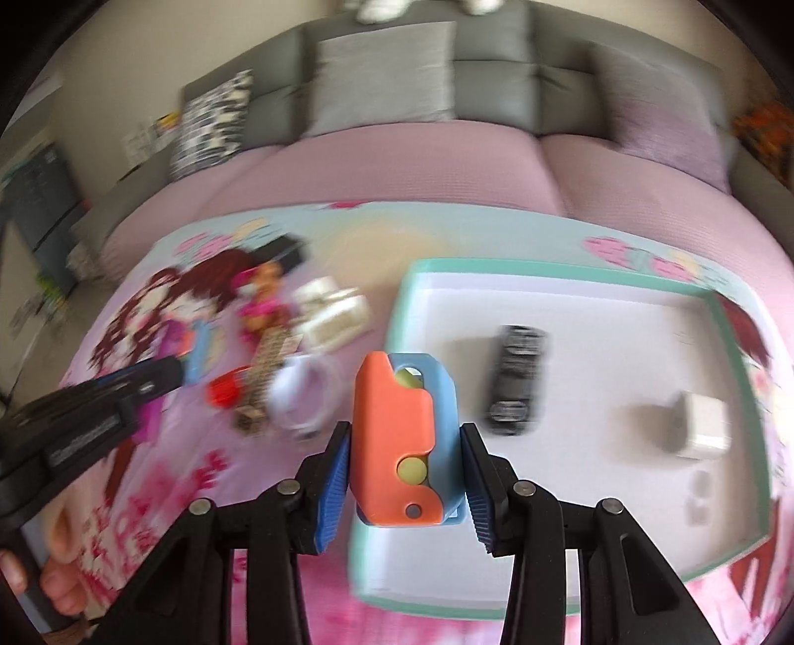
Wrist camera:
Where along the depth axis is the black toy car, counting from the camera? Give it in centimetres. 16.8 centimeters, roughly.
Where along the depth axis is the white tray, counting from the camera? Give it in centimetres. 4.7 centimeters, roughly.
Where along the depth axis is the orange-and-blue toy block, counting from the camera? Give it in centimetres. 10.4 centimeters, roughly.
